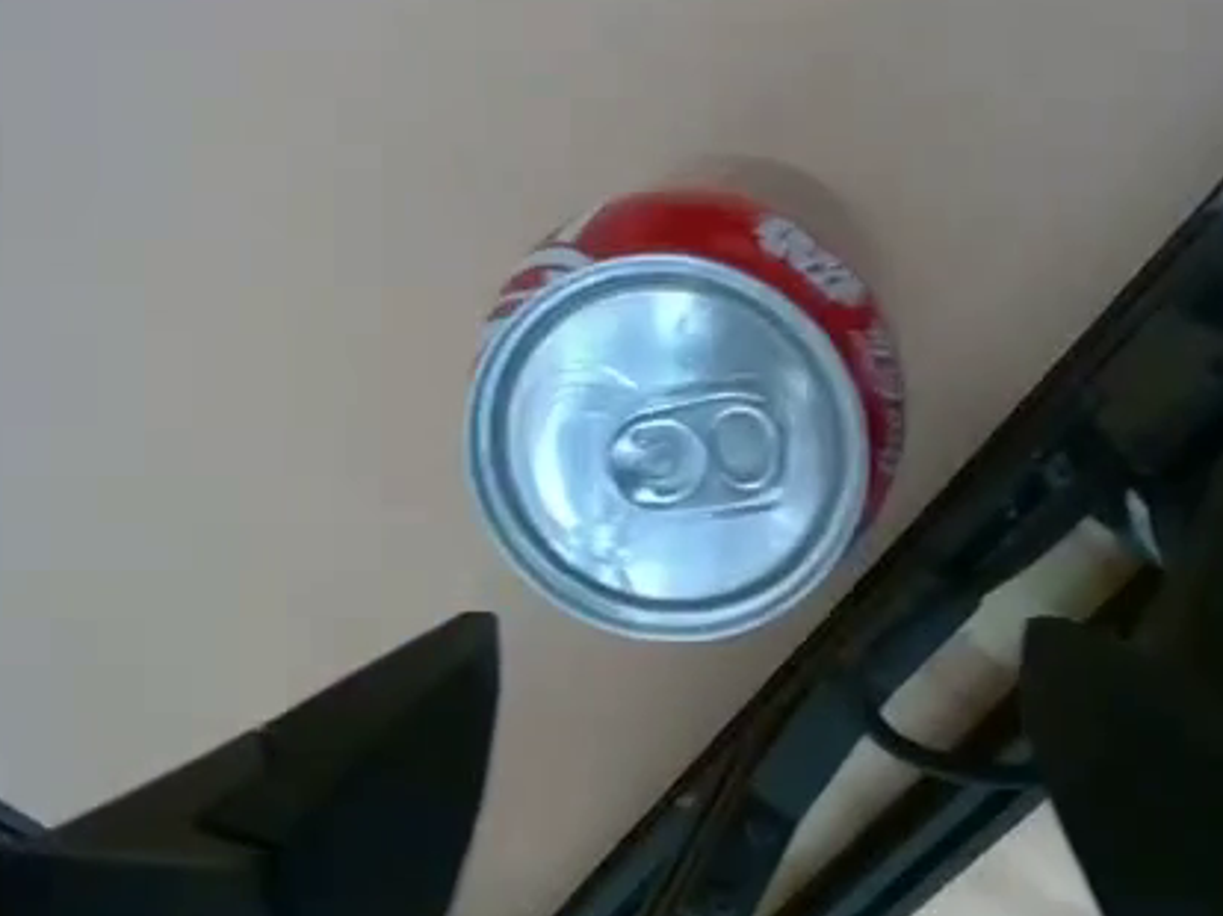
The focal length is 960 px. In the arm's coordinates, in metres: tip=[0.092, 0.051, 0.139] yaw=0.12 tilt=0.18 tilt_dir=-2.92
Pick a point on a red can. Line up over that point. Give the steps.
Red can: at (680, 441)
Spot straight below the gripper: (792, 556)
Offset right in the image ≈ -0.016 m
Offset up in the image ≈ 0.016 m
Image right, in the arm's axes = (cos(yaw), sin(yaw)) = (cos(0.12), sin(0.12)) = (0.993, 0.120)
Image up, in the arm's axes = (-sin(yaw), cos(yaw)) = (-0.120, 0.993)
Move = offset right × image right + offset up × image up = -0.016 × (0.993, 0.120) + 0.016 × (-0.120, 0.993) = (-0.018, 0.014) m
Goal = tip + move = (0.092, 0.051) + (-0.018, 0.014) = (0.074, 0.065) m
Length of the move = √((-0.018)² + 0.014²) = 0.023 m
Already lined up (within 0.02 m)? 0.023 ≥ 0.02, so no
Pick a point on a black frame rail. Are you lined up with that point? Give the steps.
Black frame rail: at (961, 607)
Spot straight below the gripper: (792, 556)
Offset right in the image ≈ 0.035 m
Offset up in the image ≈ -0.046 m
Image right, in the arm's axes = (cos(yaw), sin(yaw)) = (cos(0.12), sin(0.12)) = (0.993, 0.120)
Image up, in the arm's axes = (-sin(yaw), cos(yaw)) = (-0.120, 0.993)
Move = offset right × image right + offset up × image up = 0.035 × (0.993, 0.120) + (-0.046) × (-0.120, 0.993) = (0.040, -0.041) m
Goal = tip + move = (0.092, 0.051) + (0.040, -0.041) = (0.132, 0.010) m
Length of the move = √(0.040² + (-0.041)²) = 0.057 m
Lined up (within 0.02 m)? 0.057 ≥ 0.02, so no
